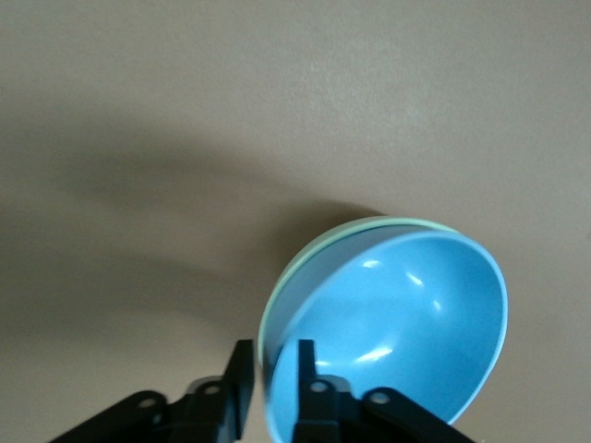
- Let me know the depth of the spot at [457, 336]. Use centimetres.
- 20.7cm
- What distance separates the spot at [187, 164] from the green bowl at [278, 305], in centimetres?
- 9.5cm
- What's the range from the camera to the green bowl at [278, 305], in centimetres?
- 17.0cm
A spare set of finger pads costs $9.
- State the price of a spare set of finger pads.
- $9 per set
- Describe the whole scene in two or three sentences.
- A glossy blue bowl sits nested in a pale green one, both tilted against a plain greyish-beige surface. Two black gripper fingers reach in from the bottom edge, one of them overlapping the blue bowl. Soft dark shadows spread across the surface to the left.
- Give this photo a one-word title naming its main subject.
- Bowls
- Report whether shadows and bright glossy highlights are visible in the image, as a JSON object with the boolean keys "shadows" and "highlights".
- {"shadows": true, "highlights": true}
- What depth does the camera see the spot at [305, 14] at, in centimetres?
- 18.6cm
